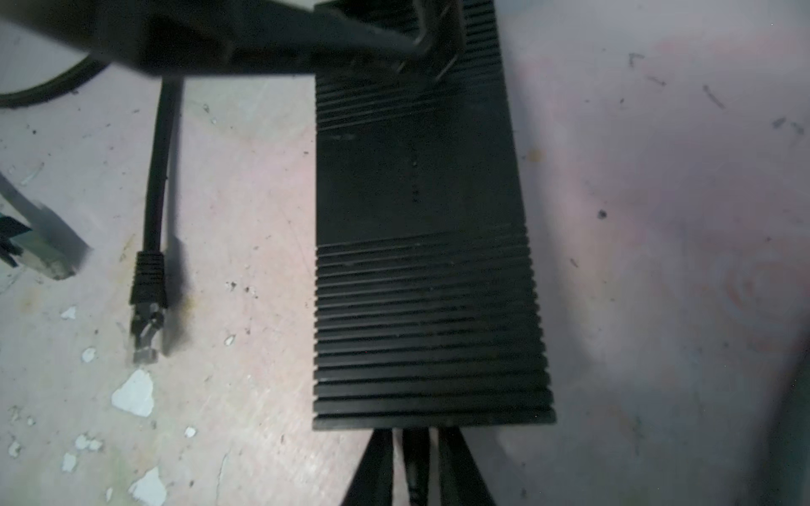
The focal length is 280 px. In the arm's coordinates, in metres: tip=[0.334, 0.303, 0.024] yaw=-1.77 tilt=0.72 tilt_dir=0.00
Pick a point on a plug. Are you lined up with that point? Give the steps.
Plug: pixel (414, 456)
Spot straight below the gripper: (412, 420)
Error right in the image ~ 0.004 m
Error up in the image ~ -0.004 m
Image right, in the arm's axes = (cos(yaw), sin(yaw)) = (cos(-1.77), sin(-1.77)) = (-0.198, -0.980)
Image up, in the arm's axes = (-sin(yaw), cos(yaw)) = (0.980, -0.198)
Move = error right * image right + error up * image up = 0.004 * (-0.198, -0.980) + (-0.004) * (0.980, -0.198) = (-0.005, -0.003) m
Goal = tip + move = (0.334, 0.303) + (-0.005, -0.003) = (0.329, 0.300) m
Distance to move = sqrt((-0.005)**2 + (-0.003)**2) = 0.006 m
Lined up (within 0.02 m)? 0.006 < 0.02, so yes
